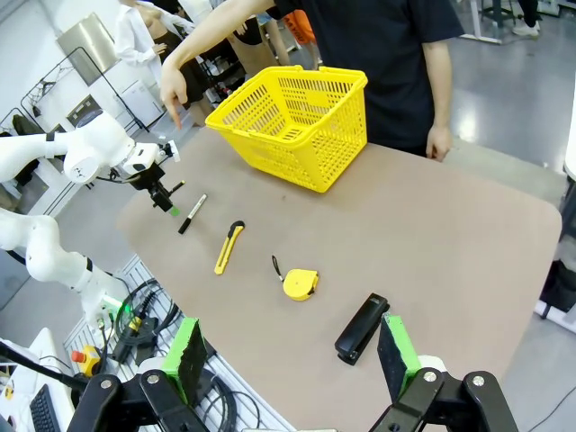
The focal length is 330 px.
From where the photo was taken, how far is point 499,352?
399 millimetres

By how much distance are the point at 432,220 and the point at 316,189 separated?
263mm

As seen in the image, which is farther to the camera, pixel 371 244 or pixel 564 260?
pixel 564 260

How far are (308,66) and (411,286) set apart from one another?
3155mm

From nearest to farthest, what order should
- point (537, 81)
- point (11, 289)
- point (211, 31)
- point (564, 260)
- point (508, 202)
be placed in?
1. point (508, 202)
2. point (211, 31)
3. point (564, 260)
4. point (537, 81)
5. point (11, 289)

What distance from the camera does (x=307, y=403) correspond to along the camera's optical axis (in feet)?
1.557

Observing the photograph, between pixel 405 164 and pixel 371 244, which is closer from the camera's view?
pixel 371 244

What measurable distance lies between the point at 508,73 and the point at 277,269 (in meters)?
2.747

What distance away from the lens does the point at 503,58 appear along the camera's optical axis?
7.369 ft

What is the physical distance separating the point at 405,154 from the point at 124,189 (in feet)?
10.275

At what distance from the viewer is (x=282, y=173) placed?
0.774 metres

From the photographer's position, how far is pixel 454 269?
1.681 ft

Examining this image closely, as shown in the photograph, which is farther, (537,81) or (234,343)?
(537,81)

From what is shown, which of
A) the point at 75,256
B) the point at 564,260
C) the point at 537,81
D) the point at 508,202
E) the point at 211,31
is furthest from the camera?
the point at 537,81

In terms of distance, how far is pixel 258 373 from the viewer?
1.767 ft

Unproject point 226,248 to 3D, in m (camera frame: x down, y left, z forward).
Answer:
(0.060, 0.143, 0.745)

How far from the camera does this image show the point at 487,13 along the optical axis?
259.5 centimetres

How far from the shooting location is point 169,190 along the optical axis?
1.023 metres

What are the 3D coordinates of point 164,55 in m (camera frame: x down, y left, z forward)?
(-1.196, 0.884, 2.001)

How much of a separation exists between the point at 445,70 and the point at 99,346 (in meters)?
1.313

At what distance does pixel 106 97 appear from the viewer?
3.458 metres

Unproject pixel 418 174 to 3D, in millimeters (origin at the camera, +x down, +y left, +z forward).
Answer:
(-106, -285, 667)

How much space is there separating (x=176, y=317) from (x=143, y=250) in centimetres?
21.6
